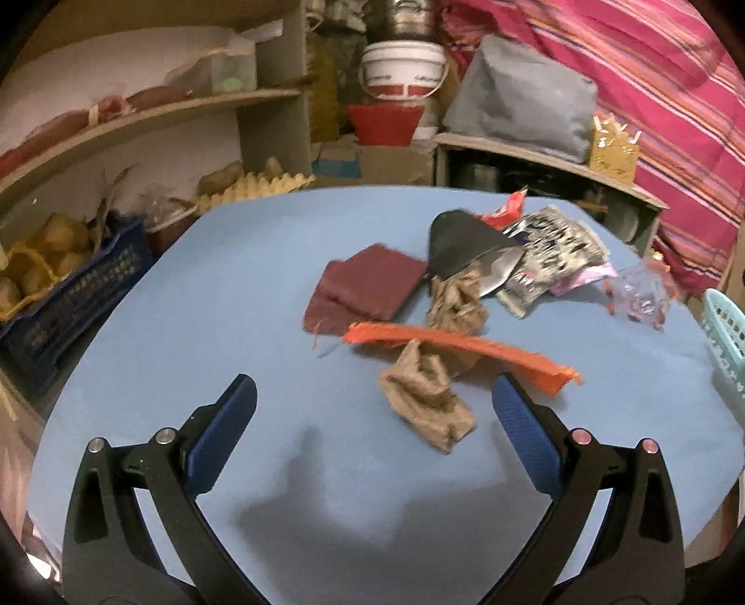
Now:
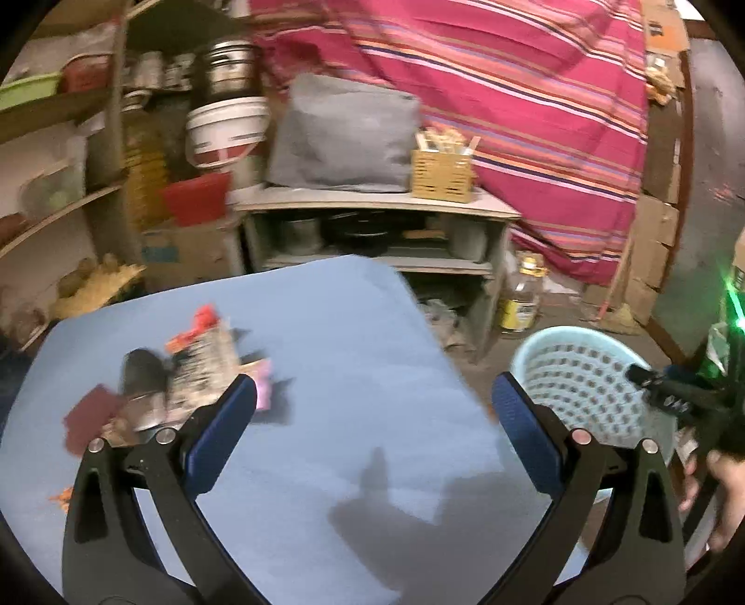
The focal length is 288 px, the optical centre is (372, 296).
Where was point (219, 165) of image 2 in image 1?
[400, 100]
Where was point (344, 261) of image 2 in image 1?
[559, 203]
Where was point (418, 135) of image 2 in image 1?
[594, 117]
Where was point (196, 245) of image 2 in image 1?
[390, 163]
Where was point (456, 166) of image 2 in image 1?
[626, 151]
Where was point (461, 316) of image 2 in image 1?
hidden
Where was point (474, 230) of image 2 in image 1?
[629, 212]
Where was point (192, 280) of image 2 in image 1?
hidden
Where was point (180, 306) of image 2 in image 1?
[430, 200]
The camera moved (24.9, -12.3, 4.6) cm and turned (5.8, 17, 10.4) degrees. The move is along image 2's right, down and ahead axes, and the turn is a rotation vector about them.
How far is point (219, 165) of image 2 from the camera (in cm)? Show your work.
In image 1: (400, 100)
Lens distortion: too large to triangulate
Depth ≈ 79.1 cm
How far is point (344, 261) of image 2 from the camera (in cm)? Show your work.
In image 1: (559, 203)
Lens distortion: too large to triangulate
Depth ≈ 52.3 cm
